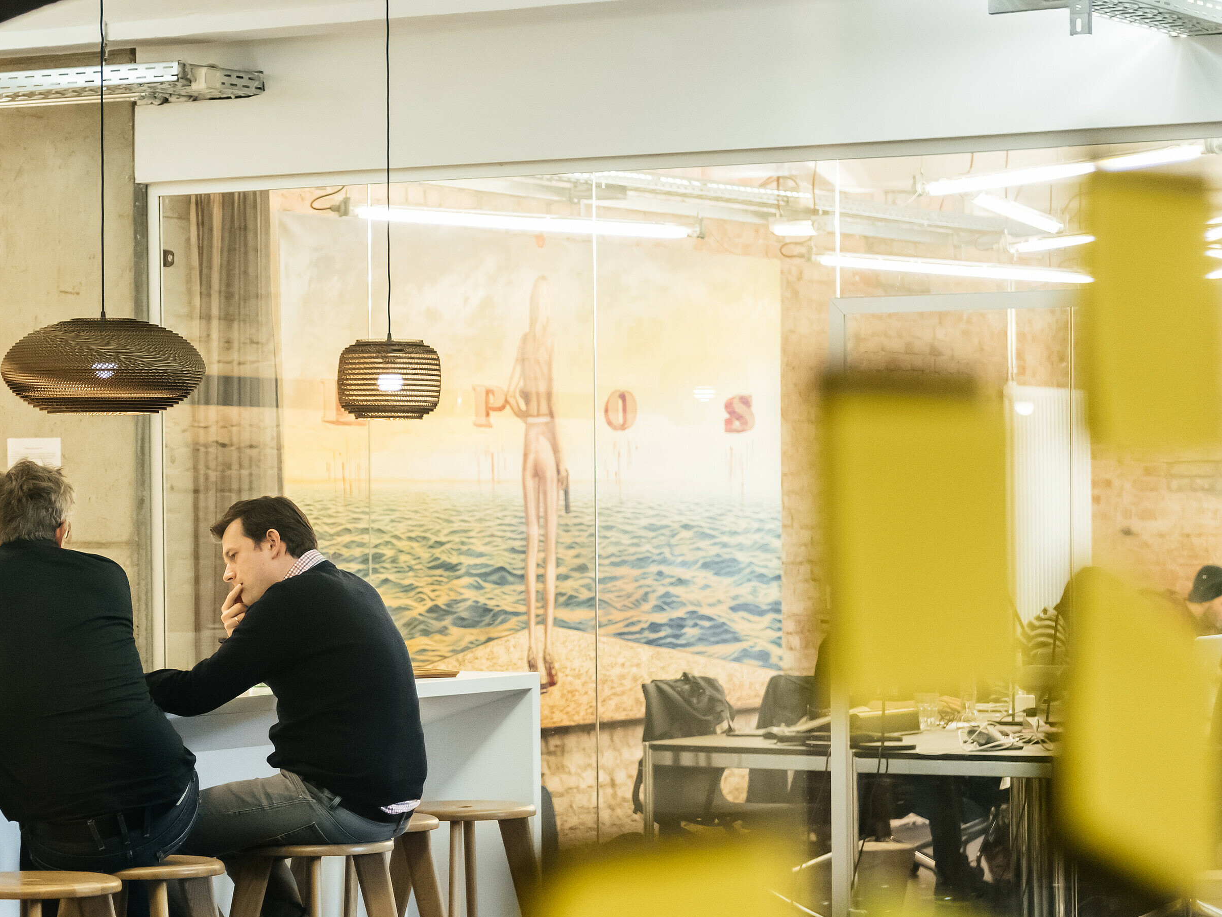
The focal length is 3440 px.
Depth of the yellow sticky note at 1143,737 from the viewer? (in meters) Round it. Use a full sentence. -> The camera is separated from the yellow sticky note at 1143,737 by 0.89 m.
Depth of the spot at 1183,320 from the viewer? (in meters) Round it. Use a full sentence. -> The camera is separated from the spot at 1183,320 by 0.89 m.
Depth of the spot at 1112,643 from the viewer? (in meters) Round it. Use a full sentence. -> The camera is separated from the spot at 1112,643 by 0.89 m.
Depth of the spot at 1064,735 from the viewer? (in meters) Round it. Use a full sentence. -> The camera is separated from the spot at 1064,735 by 0.89 m.
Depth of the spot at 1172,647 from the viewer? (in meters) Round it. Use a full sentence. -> The camera is separated from the spot at 1172,647 by 0.90 m.
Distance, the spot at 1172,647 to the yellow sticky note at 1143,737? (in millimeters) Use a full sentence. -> The distance of the spot at 1172,647 from the yellow sticky note at 1143,737 is about 25 mm.
